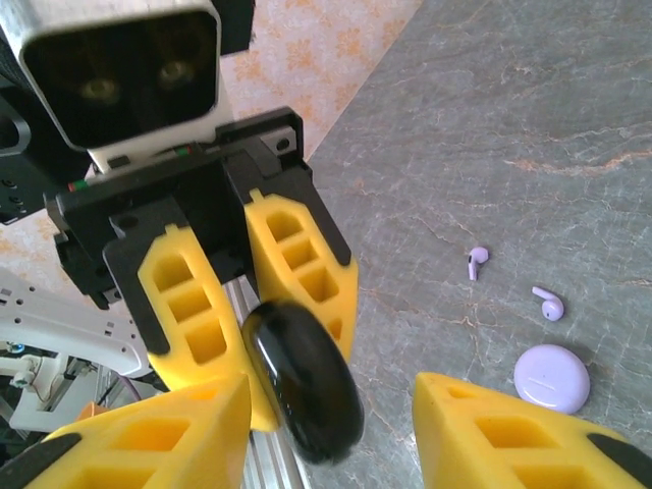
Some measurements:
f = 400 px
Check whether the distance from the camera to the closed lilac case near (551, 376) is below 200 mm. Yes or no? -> No
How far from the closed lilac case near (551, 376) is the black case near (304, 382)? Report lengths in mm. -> 254 mm
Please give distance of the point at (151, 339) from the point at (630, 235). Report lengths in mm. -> 336 mm
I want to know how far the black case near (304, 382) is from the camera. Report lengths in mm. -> 96 mm
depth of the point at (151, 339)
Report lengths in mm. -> 108 mm
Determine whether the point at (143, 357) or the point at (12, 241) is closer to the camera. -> The point at (143, 357)
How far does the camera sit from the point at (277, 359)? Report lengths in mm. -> 98 mm
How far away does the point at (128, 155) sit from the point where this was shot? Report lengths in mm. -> 140 mm
